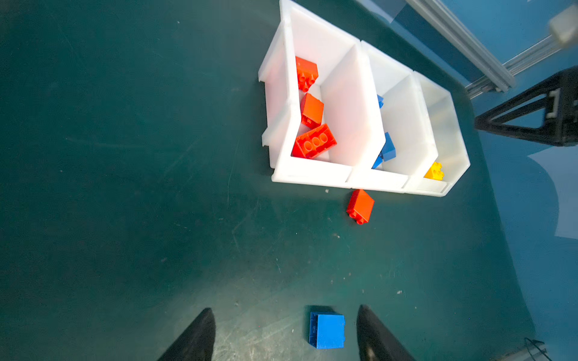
In image coordinates, the gripper lies on the following side of the red brick at (360, 206): left.
Sliding the red brick at (360, 206) over to the blue brick at (327, 330) would move it in the image in this vertical direction: down.
Sideways direction for the blue brick at (327, 330) to reach alignment with the gripper, in image terms: left.
